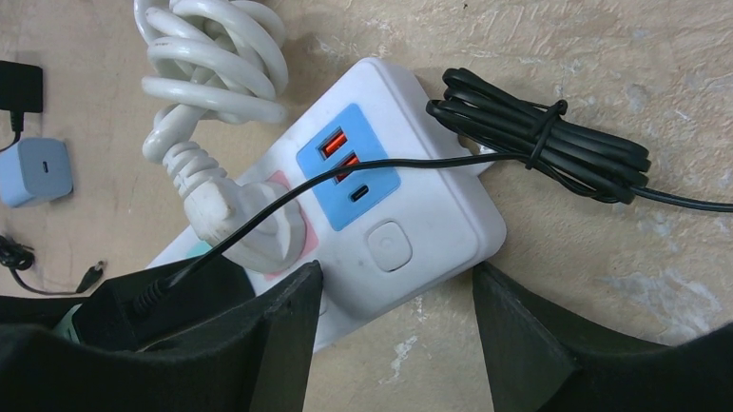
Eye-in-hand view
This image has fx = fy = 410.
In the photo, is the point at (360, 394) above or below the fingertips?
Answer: below
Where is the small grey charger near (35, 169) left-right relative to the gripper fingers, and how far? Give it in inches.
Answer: 9.8 inches to the left
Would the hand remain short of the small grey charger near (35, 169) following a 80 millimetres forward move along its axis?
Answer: yes
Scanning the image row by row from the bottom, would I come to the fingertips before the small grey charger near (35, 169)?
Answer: yes
